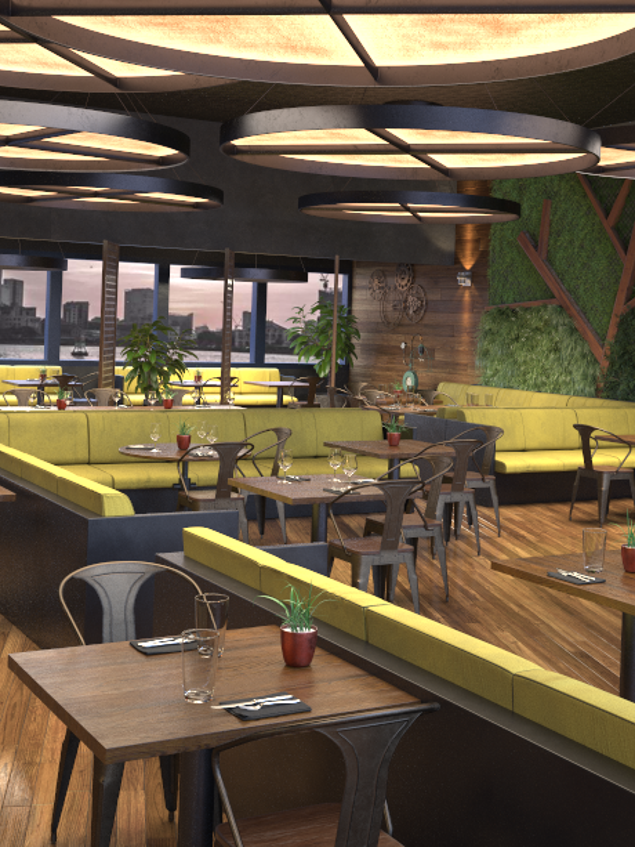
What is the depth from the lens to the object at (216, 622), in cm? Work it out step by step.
Edge pixels: (224, 594), (220, 656)
Real size across the line of sight ≈ 19.0 cm
Size in pixels = √((224 − 220)² + (656 − 594)²) = 62 px
Focal length ≈ 1220 px
Distance from the camera = focal length × real size / size in pixels = 1220 × 19.0 / 62 = 373.9 cm
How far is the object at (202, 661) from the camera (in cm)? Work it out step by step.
Edge pixels: (200, 628), (200, 703)
Real size across the line of sight ≈ 20.2 cm
Size in pixels = 703 − 628 = 75 px
Distance from the camera = focal length × real size / size in pixels = 1220 × 20.2 / 75 = 328.6 cm
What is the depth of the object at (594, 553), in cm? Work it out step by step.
Edge pixels: (594, 527), (592, 573)
Real size across the line of sight ≈ 19.9 cm
Size in pixels = √((594 − 592)² + (573 − 527)²) = 46 px
Distance from the camera = focal length × real size / size in pixels = 1220 × 19.9 / 46 = 527.8 cm
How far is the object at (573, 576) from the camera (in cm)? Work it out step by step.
Edge pixels: (549, 570), (601, 583)
Real size across the line of sight ≈ 22.5 cm
Size in pixels = √((601 − 549)² + (583 − 570)²) = 54 px
Distance from the camera = focal length × real size / size in pixels = 1220 × 22.5 / 54 = 508.3 cm
